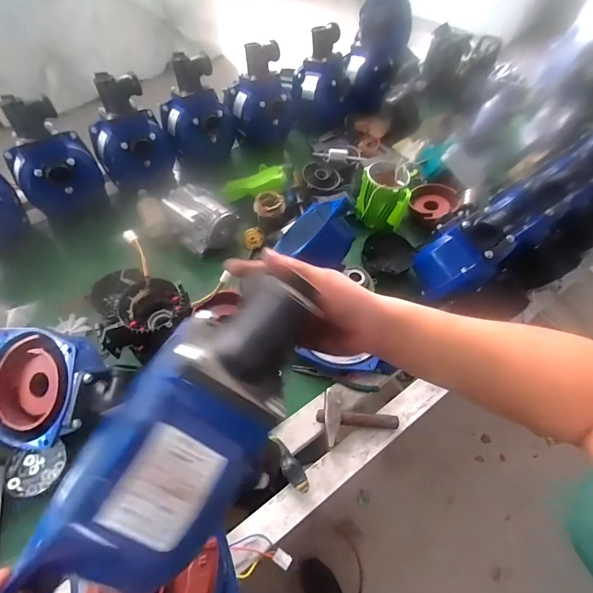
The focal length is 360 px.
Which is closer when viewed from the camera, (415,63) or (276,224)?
(276,224)

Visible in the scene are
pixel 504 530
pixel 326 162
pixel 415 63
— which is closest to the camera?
pixel 326 162

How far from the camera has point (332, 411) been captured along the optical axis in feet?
2.47

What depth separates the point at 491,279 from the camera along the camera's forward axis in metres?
0.85

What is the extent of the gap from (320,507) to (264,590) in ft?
1.01

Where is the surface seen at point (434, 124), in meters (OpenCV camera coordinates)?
(0.489, -0.610, 1.294)

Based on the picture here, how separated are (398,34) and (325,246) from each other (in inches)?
41.52

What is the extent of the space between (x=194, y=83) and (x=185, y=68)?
0.144ft

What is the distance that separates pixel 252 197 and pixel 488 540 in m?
1.41

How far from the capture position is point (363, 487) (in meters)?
1.38

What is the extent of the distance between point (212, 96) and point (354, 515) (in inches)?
57.67

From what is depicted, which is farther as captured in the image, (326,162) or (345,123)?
(345,123)

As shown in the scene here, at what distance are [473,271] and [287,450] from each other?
0.55 meters

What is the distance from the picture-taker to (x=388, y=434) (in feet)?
2.54

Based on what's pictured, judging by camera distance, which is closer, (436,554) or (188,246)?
(188,246)

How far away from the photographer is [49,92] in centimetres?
224.9

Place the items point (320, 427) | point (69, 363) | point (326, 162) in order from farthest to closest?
1. point (326, 162)
2. point (320, 427)
3. point (69, 363)

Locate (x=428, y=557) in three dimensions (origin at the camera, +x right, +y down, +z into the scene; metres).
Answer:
(0.451, 0.893, 1.248)

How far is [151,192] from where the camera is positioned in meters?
1.18

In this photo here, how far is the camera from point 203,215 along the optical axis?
92.4cm

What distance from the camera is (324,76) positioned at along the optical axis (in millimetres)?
1207

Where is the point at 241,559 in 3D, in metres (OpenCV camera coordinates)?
(-0.095, 0.456, 0.633)

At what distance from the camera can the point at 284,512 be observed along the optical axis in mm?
683
